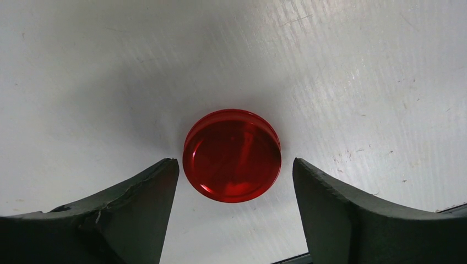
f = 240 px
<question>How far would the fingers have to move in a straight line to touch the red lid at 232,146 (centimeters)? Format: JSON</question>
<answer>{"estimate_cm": 1.3}</answer>
